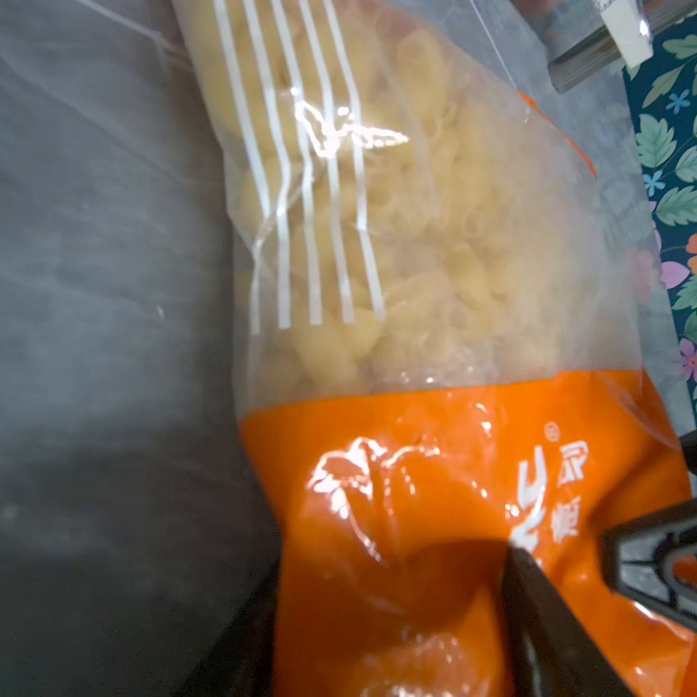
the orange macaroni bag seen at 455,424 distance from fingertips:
3.8 centimetres
